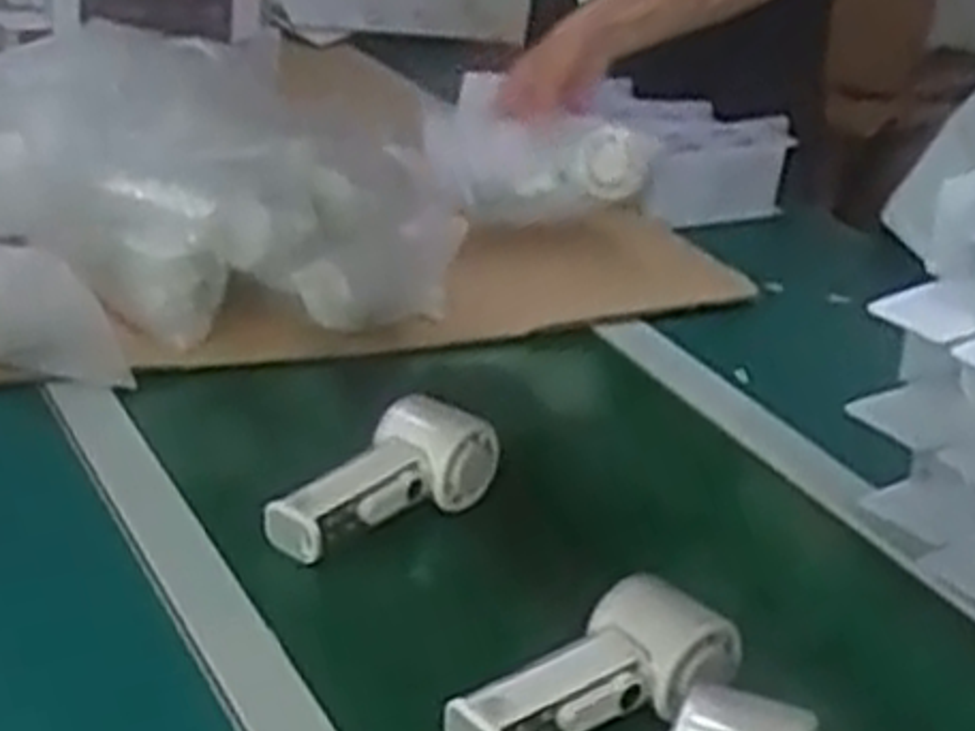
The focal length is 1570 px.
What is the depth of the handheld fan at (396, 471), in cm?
91.9
